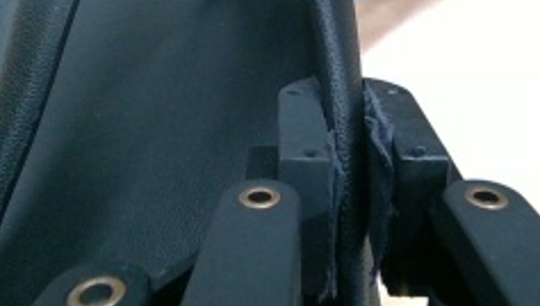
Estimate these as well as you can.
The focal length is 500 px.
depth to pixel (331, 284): 3 inches
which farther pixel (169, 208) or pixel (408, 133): pixel (169, 208)
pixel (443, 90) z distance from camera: 11 inches
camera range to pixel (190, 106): 7 inches
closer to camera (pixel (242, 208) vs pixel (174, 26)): pixel (242, 208)
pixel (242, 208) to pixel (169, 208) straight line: 3 inches
